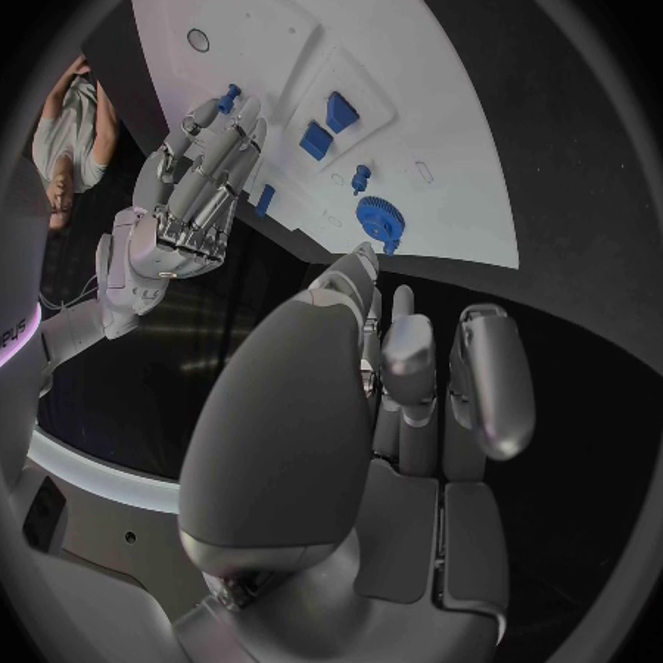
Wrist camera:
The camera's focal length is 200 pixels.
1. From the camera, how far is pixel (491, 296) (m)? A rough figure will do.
0.24m.
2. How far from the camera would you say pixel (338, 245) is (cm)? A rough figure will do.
39cm.
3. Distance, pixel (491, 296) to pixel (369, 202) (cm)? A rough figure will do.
21cm.
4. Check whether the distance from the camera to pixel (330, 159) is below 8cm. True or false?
False.
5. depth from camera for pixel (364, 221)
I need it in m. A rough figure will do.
0.22m.
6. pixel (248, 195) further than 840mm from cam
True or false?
False.
